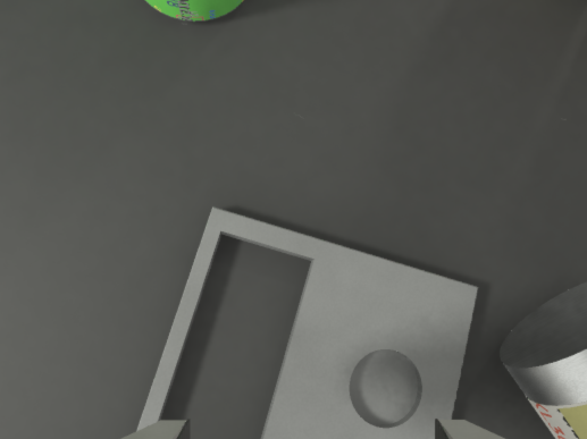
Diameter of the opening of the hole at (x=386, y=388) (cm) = 2.8 cm
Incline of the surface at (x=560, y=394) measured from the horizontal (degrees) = 64 deg
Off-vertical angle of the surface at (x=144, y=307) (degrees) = 90 deg
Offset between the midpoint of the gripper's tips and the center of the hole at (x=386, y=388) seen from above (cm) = 3.6 cm
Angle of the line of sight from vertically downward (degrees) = 11 deg
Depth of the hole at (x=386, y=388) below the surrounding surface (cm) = 0.5 cm
